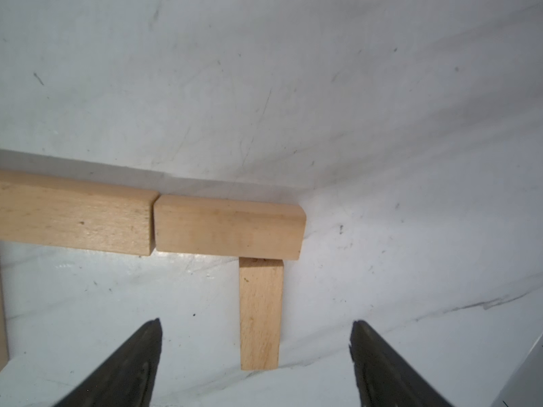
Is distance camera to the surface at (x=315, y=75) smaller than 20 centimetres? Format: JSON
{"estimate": true}

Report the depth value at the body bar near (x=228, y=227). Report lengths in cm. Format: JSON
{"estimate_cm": 11.3}

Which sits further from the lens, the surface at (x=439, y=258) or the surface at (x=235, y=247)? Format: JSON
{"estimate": "surface at (x=439, y=258)"}

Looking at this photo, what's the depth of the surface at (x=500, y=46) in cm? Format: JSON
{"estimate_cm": 11.4}

